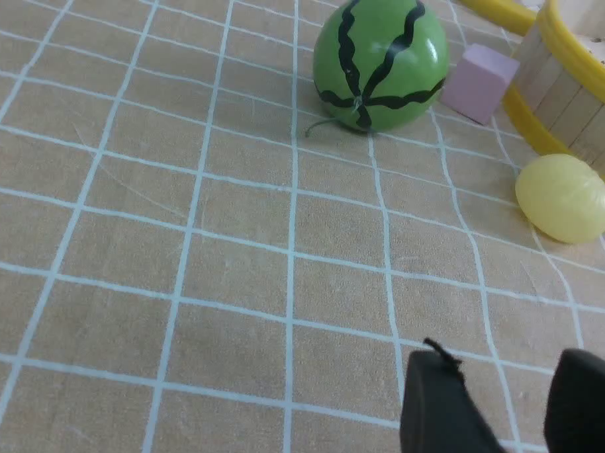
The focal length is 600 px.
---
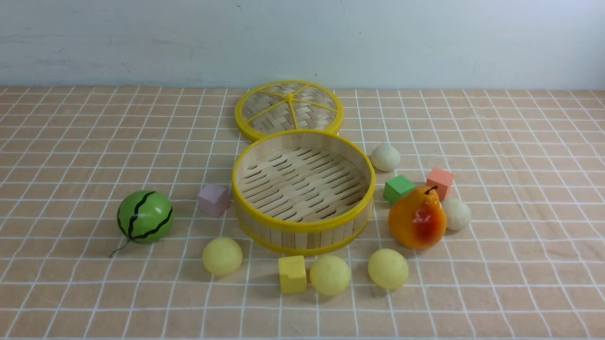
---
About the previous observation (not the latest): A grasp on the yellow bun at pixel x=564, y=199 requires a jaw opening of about 5.5 centimetres.
